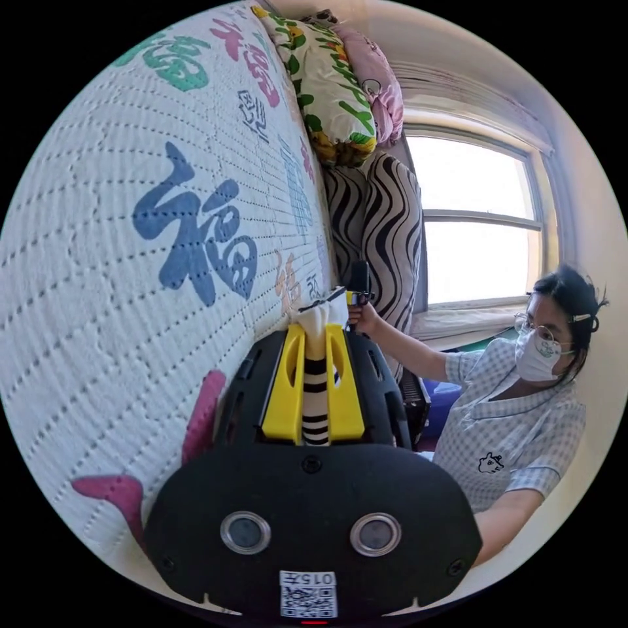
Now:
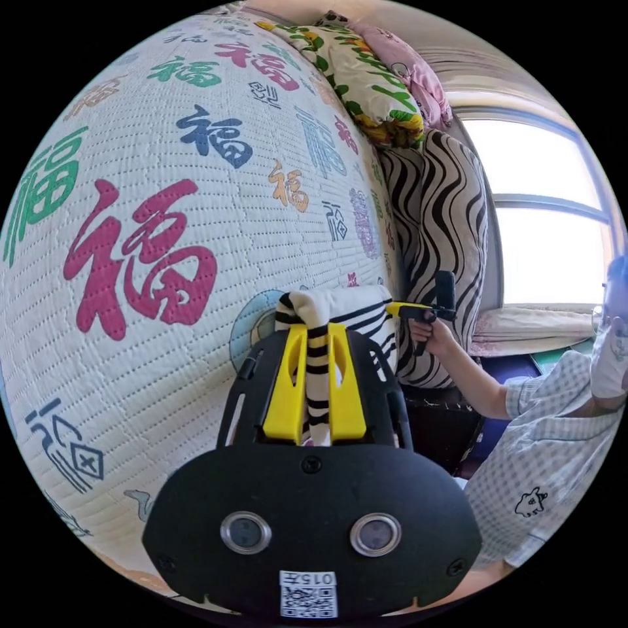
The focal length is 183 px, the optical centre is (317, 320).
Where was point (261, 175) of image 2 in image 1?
[269, 288]
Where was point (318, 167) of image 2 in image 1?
[299, 230]
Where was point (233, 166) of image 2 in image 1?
[245, 294]
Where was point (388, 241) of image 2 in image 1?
[332, 270]
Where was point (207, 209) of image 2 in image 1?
hidden
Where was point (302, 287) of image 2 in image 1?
hidden
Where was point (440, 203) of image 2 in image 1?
[384, 234]
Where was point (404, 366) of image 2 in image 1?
hidden
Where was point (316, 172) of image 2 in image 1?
[299, 240]
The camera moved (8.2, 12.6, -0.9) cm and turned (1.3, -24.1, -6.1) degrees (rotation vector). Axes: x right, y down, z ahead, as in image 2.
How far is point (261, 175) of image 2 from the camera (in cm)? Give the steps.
In image 1: (269, 288)
Lens distortion: too large to triangulate
Depth by eye ≈ 14.7 cm
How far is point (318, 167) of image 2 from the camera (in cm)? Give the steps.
In image 1: (299, 230)
Lens distortion: too large to triangulate
Depth by eye ≈ 22.6 cm
